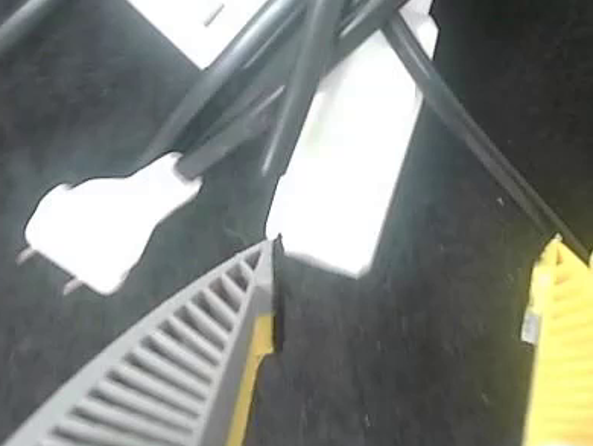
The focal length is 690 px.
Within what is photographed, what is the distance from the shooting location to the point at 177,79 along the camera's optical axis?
0.495 ft

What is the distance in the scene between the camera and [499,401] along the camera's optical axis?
16.1cm

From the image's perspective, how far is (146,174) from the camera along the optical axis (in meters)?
0.142

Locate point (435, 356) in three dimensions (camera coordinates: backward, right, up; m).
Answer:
(-0.161, 0.032, -0.031)

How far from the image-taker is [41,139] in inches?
6.35

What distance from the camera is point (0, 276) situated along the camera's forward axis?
0.573 ft

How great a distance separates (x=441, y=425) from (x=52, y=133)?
0.112 meters

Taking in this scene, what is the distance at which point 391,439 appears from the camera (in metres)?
0.169

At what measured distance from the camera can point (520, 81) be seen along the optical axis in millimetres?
139

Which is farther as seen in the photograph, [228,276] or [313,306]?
[313,306]

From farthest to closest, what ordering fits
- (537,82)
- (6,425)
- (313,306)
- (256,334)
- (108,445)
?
(6,425), (313,306), (537,82), (256,334), (108,445)

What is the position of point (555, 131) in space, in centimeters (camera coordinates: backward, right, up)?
(-14.0, 5.4, 1.9)

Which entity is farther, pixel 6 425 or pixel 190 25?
pixel 6 425

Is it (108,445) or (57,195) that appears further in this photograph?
(57,195)

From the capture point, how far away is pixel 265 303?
0.379 ft

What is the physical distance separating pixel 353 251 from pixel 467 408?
55 mm

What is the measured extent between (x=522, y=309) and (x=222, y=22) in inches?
3.52

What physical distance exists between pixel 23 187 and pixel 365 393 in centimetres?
9.3

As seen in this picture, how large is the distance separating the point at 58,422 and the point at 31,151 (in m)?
0.090

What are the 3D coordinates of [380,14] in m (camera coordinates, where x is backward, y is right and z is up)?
(-0.112, 0.014, 0.035)

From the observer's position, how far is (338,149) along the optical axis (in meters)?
0.128

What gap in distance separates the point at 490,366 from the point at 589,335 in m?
0.064

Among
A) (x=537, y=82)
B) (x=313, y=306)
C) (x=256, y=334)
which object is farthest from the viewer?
(x=313, y=306)
